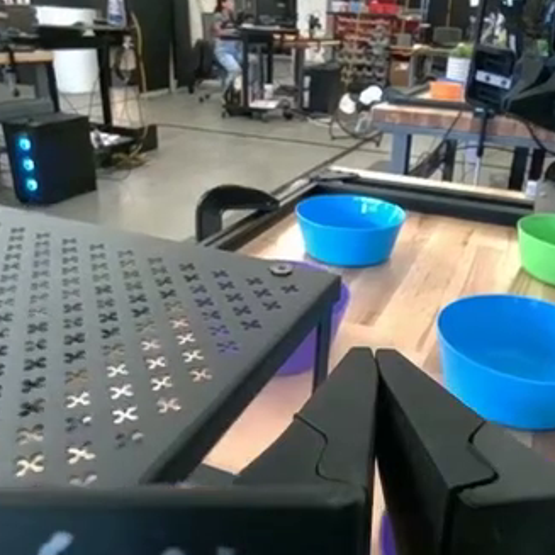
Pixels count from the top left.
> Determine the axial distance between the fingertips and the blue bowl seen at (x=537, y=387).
Estimated 19.3 centimeters.
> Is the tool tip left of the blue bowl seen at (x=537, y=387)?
yes
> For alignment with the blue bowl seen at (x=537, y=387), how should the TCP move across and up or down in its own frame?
Shift 11.3 centimeters right and 11.6 centimeters down.
